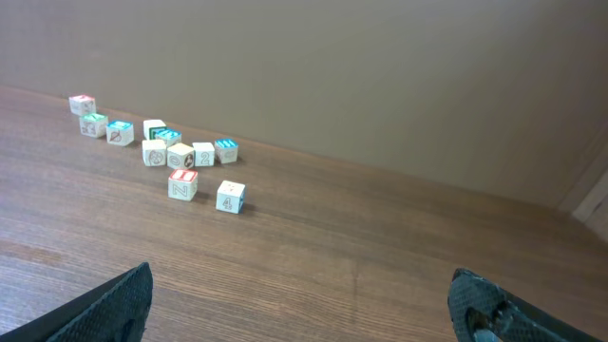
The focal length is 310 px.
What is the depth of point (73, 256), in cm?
29.8
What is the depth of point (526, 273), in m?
0.420
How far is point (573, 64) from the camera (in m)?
0.521
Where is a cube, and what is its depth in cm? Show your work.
Location: (231, 191)
Endpoints: (227, 211), (233, 183)
Size in pixels = sqrt((233 - 227)^2 + (211 - 183)^2) = 29 px
Real size ≈ 3.7 cm
Distance = focal length * real size / size in pixels = 310 * 3.7 / 29 = 39.6 cm
